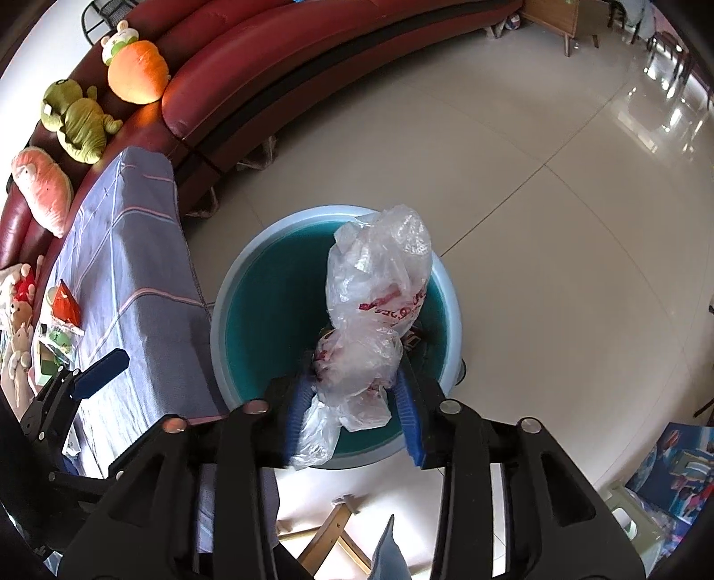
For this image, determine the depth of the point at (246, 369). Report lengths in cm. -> I'd estimate 27 cm.
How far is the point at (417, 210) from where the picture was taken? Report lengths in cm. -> 69 cm, roughly.
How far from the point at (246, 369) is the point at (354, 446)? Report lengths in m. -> Around 0.14 m, point to point.
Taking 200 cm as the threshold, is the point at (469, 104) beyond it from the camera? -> no
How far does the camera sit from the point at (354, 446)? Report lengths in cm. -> The point at (354, 446) sits about 21 cm away.
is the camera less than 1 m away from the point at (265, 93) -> yes
